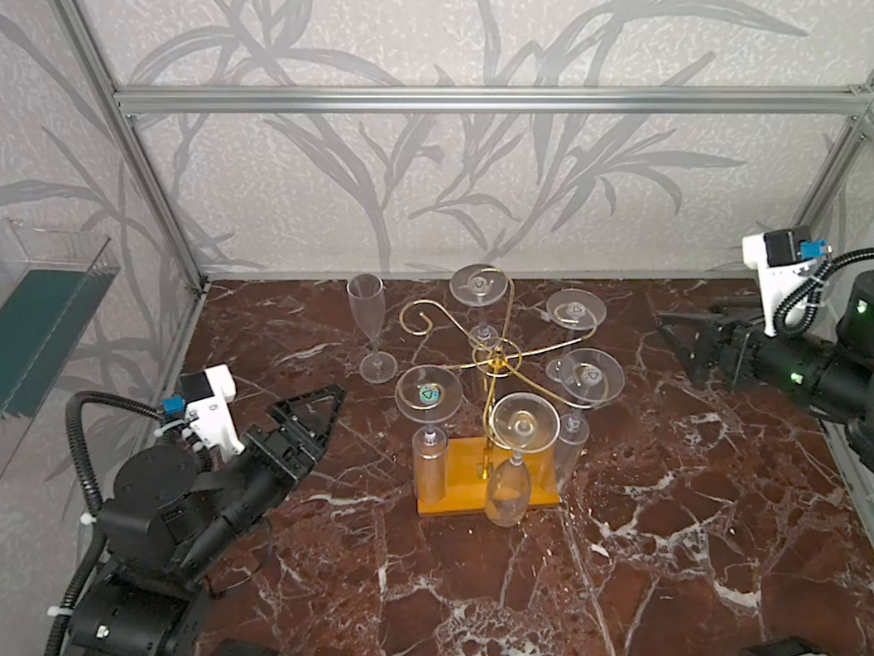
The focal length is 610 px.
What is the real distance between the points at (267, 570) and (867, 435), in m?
0.759
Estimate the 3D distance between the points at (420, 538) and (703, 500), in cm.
43.7
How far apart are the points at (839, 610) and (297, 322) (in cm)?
98.1
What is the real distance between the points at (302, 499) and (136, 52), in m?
0.725
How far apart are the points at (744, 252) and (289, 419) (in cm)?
43.2
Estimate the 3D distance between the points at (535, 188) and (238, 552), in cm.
78.1
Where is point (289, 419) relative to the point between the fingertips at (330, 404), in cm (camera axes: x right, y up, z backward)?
-1.7, -0.2, 9.2
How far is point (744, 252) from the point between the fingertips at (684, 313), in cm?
10.5
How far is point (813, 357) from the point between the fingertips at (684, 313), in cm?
14.5
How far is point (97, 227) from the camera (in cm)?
95.7
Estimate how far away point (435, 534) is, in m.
0.902
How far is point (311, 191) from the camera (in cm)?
112.6
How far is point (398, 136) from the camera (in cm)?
104.0
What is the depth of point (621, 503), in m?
0.936
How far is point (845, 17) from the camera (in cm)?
89.1
